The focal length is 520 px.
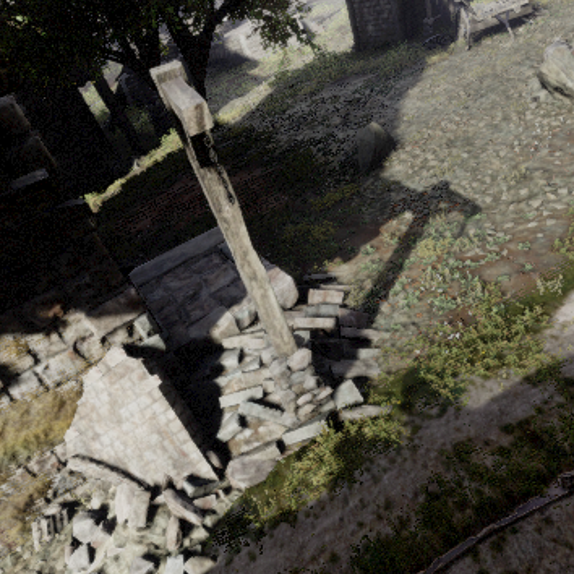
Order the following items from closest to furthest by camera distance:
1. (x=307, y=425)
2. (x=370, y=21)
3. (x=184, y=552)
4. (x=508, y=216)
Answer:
(x=184, y=552)
(x=307, y=425)
(x=508, y=216)
(x=370, y=21)

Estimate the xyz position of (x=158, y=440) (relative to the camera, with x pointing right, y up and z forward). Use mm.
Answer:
(-1773, -2145, 7177)

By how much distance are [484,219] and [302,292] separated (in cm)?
362

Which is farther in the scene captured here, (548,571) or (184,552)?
(184,552)

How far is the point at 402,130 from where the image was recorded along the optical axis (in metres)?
14.4

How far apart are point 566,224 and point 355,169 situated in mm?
5982

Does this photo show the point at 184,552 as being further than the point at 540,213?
No

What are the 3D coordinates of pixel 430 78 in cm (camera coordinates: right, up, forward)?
(466, 662, 1706)

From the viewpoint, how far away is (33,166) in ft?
20.0

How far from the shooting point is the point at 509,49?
16.1m

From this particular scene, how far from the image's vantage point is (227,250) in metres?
10.3

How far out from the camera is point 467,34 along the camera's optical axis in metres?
17.6

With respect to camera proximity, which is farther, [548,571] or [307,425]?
[307,425]

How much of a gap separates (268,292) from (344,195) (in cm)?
672

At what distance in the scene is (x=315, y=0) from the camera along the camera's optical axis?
50456 millimetres

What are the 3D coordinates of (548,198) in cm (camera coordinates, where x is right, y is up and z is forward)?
(472, 157, 919)

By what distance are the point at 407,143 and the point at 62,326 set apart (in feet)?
32.1

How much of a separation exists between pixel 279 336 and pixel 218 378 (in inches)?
70.2

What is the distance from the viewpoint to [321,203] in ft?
41.0

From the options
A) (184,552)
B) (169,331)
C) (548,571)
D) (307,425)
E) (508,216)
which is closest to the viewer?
(548,571)

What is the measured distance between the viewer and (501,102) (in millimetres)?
13026

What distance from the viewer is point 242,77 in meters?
31.4

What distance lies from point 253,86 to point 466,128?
18.2 m
